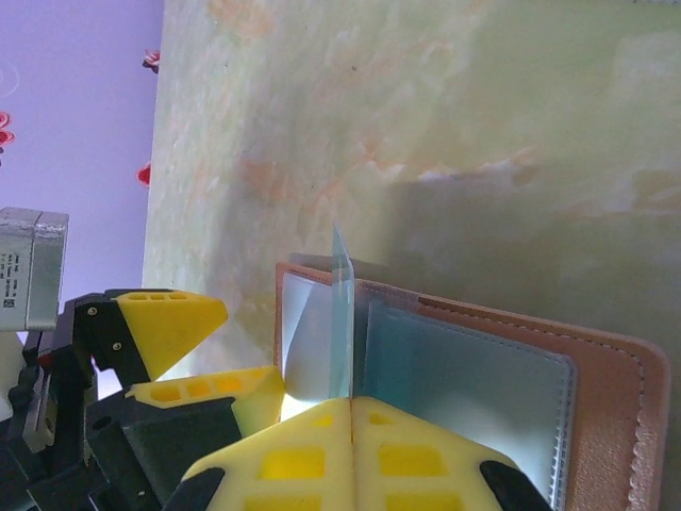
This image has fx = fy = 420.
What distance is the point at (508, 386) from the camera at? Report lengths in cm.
Its depth is about 9.3 cm.
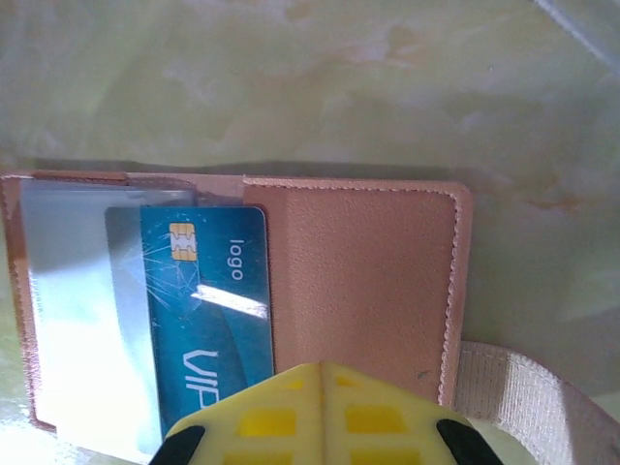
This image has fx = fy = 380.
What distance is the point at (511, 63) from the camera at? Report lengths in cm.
Its depth is about 8.5 cm.
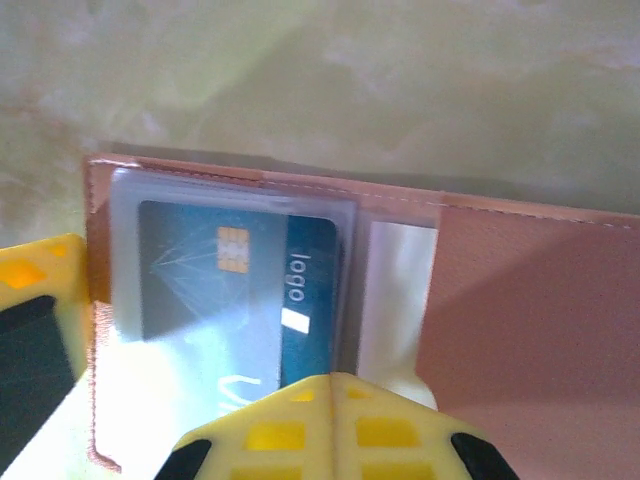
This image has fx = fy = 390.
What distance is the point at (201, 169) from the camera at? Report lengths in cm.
Its depth is about 10.6 cm.
